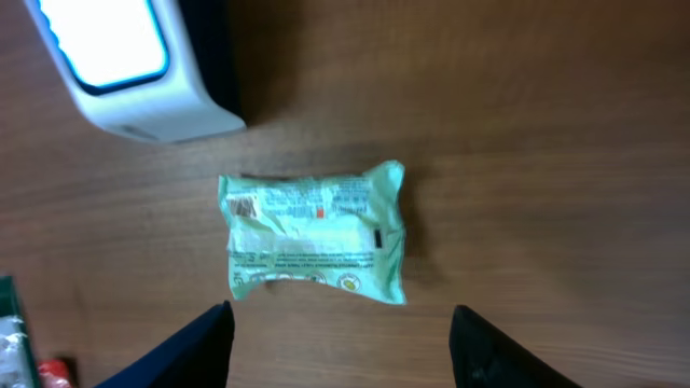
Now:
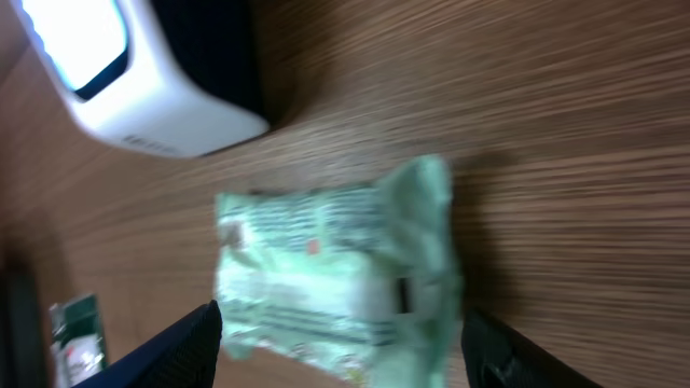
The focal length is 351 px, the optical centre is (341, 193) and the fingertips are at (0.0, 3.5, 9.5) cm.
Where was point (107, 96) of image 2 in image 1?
[126, 96]
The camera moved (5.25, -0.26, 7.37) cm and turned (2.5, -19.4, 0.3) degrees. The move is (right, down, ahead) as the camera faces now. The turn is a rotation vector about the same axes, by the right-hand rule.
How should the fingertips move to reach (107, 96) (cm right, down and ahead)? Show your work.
Match in image 1: (126, 96)
Lens distortion: small
Without the rotation = (126, 96) rotated by (-2.5, 19.4, -0.3) degrees = (267, 124)
Disparity in x = 267 − 107 = 160 px
Pixels from centre = 267 − 341 = -74 px
Depth = (focal length × move right − pixels from centre × move ahead) / disparity = (351 × 5.25 − (-74) × 7.37) / 160 = (1842.75 − (-545.38)) / 160 = 2388.13 / 160 = 14.9 cm
Right of the camera ≈ -10.1 cm
Down from the camera ≈ -4.2 cm
From the fingertips = (right, down, depth) − fingertips = (-10.1, -4.2, 14.9) − (0.0, 3.5, 9.5) = (-10.1, -7.7, 5.4) cm
Between the fingers? no
